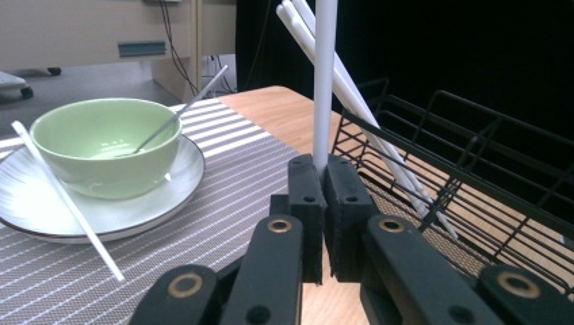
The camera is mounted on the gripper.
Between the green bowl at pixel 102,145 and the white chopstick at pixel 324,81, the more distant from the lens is the green bowl.
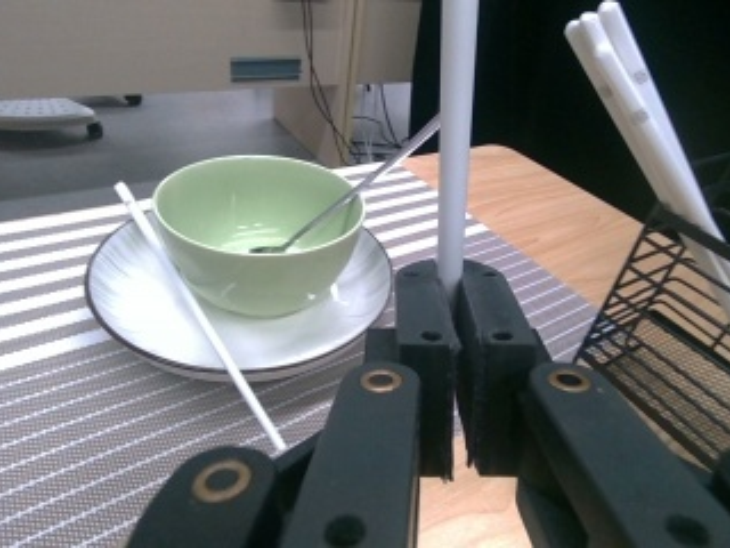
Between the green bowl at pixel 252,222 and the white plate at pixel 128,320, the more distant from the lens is the green bowl.
